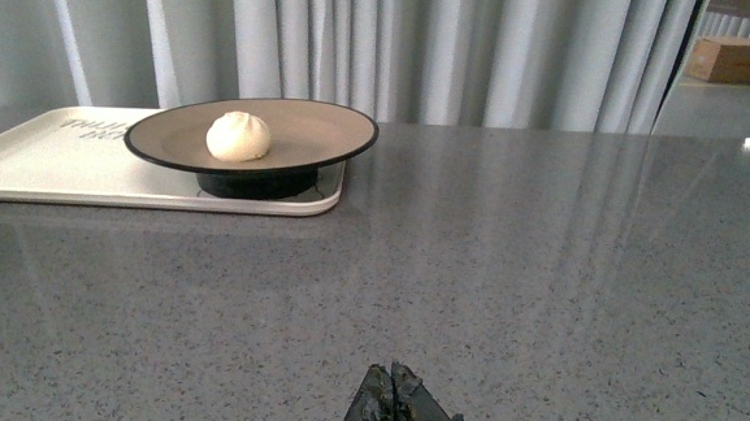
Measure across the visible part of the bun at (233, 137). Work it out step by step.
True size ~ 6.0 cm
Edges: (206, 137), (271, 137)
Apparent size = 271 - 206 = 65 px
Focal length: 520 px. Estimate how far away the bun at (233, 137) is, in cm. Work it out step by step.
Distance = focal length * true size / apparent size = 520 * 6.0 / 65 = 48.0 cm
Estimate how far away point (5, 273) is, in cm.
35.2
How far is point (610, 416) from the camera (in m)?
0.246
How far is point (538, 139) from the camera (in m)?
0.640
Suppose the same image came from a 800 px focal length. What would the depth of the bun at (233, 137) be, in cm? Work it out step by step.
Distance = focal length * true size / apparent size = 800 * 6.0 / 65 = 73.8 cm
